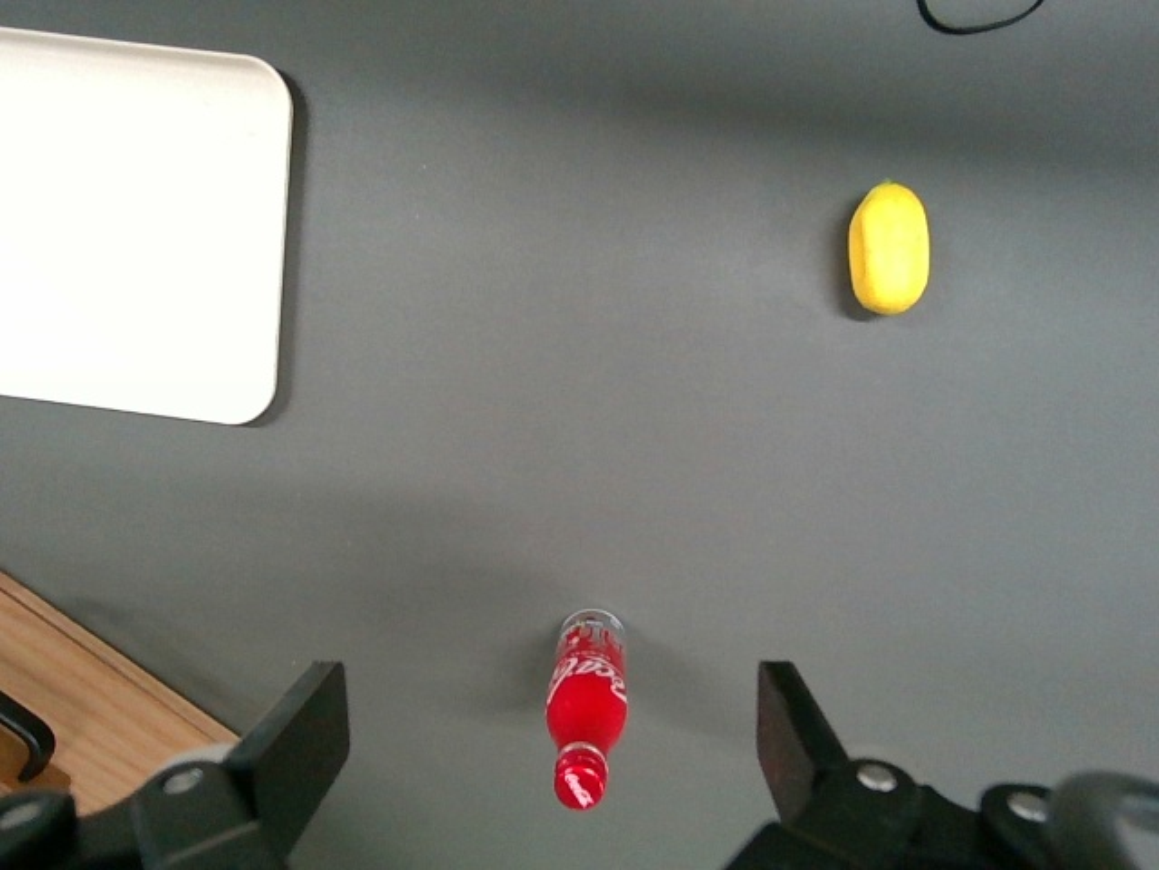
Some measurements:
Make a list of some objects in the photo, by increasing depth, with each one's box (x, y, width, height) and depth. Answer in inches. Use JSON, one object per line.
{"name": "red coca-cola bottle", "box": [545, 609, 83, 201], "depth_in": 16.3}
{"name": "yellow mango", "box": [849, 181, 80, 134], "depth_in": 18.2}
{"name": "wooden drawer box", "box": [0, 573, 237, 241], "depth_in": 19.6}
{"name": "white tray", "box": [0, 29, 292, 395], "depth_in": 20.0}

